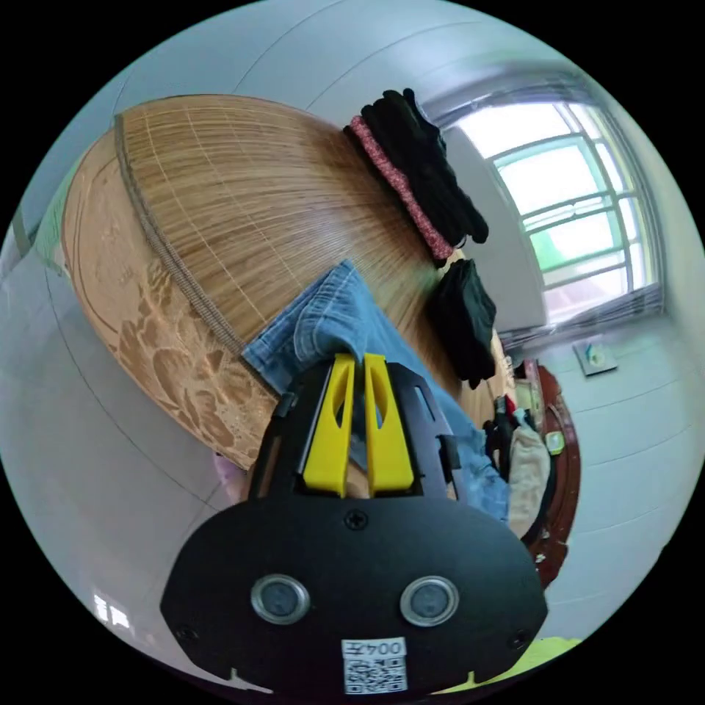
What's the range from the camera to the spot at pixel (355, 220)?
~17.7 inches
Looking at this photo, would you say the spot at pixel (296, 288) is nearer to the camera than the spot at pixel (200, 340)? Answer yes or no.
no
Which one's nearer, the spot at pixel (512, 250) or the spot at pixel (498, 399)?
the spot at pixel (498, 399)
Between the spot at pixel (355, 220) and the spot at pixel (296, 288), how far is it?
~12.0 inches
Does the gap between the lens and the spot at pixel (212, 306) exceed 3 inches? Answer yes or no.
yes
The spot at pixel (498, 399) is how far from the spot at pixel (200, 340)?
~66.6 inches
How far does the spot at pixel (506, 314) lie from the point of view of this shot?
~103.2 inches
